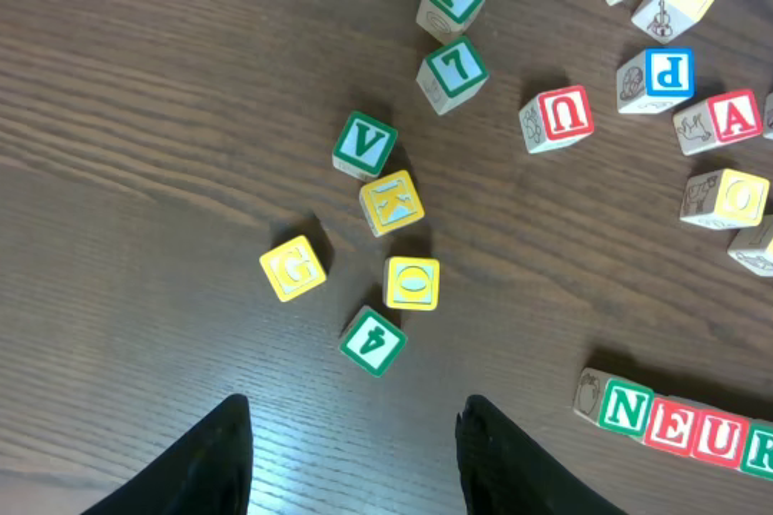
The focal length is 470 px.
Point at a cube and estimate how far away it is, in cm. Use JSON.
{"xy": [733, 116], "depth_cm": 28.0}
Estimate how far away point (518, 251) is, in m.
0.305
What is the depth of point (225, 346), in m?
0.298
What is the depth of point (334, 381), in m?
0.299
